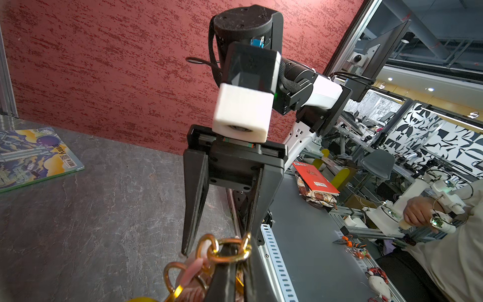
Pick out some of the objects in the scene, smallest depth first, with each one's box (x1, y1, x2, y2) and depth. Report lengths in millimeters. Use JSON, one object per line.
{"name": "black monitor", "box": [345, 20, 411, 102], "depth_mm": 562}
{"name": "red book", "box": [293, 162, 340, 195], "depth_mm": 875}

